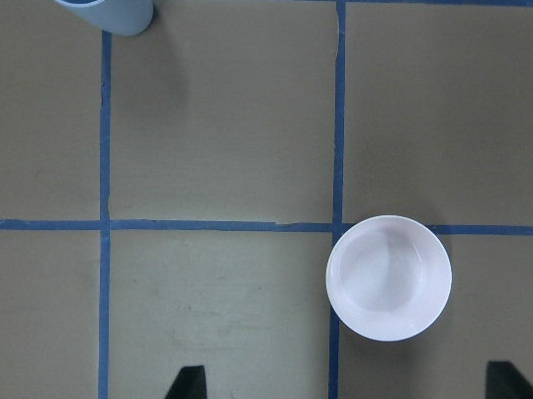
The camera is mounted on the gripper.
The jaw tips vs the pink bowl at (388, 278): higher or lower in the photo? lower
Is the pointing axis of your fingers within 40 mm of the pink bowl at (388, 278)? no
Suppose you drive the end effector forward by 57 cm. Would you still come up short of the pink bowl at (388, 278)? no
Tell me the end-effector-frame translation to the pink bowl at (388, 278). right: 68 mm, down: 48 mm, forward: 307 mm
